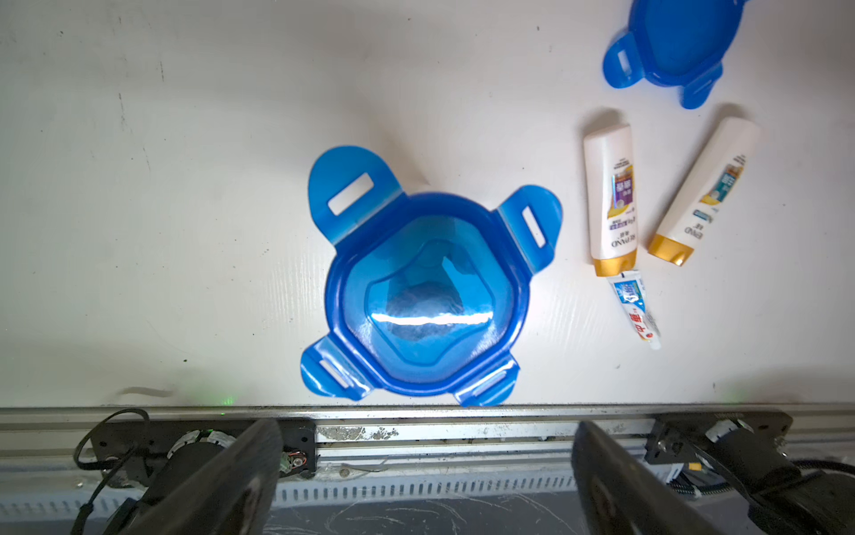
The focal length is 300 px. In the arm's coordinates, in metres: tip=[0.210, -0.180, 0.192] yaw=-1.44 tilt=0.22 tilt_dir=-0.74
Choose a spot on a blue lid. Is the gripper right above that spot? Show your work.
Blue lid: at (675, 43)
Spot straight below the gripper: (392, 258)
Offset right in the image ≈ 0.220 m
Offset up in the image ≈ 0.156 m
Image right, in the arm's axes = (cos(yaw), sin(yaw)) = (cos(-1.44), sin(-1.44)) = (0.130, -0.991)
Image up, in the arm's axes = (-sin(yaw), cos(yaw)) = (0.991, 0.130)
Move = offset right × image right + offset up × image up = 0.220 × (0.130, -0.991) + 0.156 × (0.991, 0.130) = (0.183, -0.198) m
Goal = tip + move = (0.210, -0.180) + (0.183, -0.198) = (0.393, -0.378) m
Distance to move = √(0.183² + (-0.198)²) = 0.270 m
Lined up (within 0.02 m)? 0.270 ≥ 0.02, so no
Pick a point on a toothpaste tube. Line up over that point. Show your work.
Toothpaste tube: at (628, 283)
Spot straight below the gripper: (392, 258)
Offset right in the image ≈ 0.225 m
Offset up in the image ≈ -0.030 m
Image right, in the arm's axes = (cos(yaw), sin(yaw)) = (cos(-1.44), sin(-1.44)) = (0.130, -0.991)
Image up, in the arm's axes = (-sin(yaw), cos(yaw)) = (0.991, 0.130)
Move = offset right × image right + offset up × image up = 0.225 × (0.130, -0.991) + (-0.030) × (0.991, 0.130) = (0.000, -0.227) m
Goal = tip + move = (0.210, -0.180) + (0.000, -0.227) = (0.210, -0.407) m
Distance to move = √(0.000² + (-0.227)²) = 0.227 m
Lined up already (within 0.02 m)? 0.227 ≥ 0.02, so no
